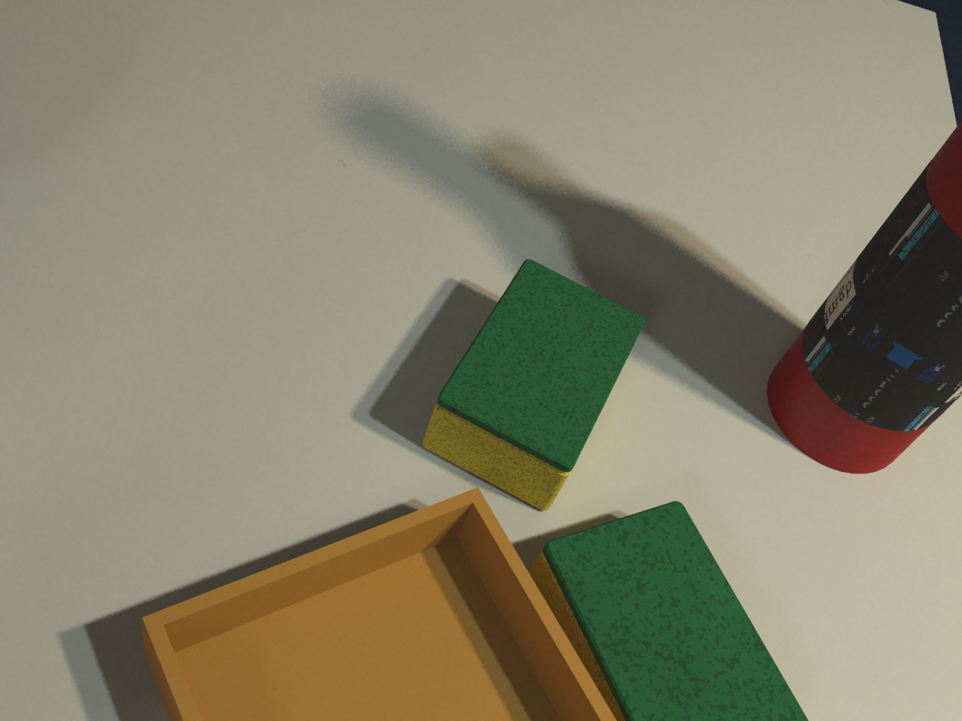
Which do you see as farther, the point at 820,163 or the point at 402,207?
the point at 820,163

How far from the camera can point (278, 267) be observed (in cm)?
52.8

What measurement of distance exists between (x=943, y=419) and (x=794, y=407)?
0.337 feet

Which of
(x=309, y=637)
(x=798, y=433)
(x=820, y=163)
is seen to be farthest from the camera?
(x=820, y=163)

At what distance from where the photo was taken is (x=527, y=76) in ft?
2.185

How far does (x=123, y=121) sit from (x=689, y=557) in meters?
0.365

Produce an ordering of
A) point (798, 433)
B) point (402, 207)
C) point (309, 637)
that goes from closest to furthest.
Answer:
point (309, 637) → point (798, 433) → point (402, 207)

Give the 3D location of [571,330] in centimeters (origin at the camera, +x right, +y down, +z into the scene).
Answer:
(4.2, -1.4, 49.3)

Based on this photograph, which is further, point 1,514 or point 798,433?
point 798,433

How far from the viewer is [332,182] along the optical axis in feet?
1.875

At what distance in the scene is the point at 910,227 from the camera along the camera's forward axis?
444 mm

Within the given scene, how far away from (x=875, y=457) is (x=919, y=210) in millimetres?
138

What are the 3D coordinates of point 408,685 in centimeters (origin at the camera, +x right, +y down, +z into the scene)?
(-2.8, 12.6, 41.4)

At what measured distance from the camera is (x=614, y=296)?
56.9 centimetres

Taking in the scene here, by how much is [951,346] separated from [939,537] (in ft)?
0.389

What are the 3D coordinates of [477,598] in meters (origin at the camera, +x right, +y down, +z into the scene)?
(-0.002, 0.099, 0.443)

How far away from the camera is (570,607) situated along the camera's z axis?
1.394ft

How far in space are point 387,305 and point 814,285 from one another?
0.827 feet

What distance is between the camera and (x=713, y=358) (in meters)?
0.559

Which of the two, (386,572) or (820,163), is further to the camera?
(820,163)

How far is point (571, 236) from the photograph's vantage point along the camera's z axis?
58.9 centimetres

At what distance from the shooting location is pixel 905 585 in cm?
50.1

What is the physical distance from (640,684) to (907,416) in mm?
189
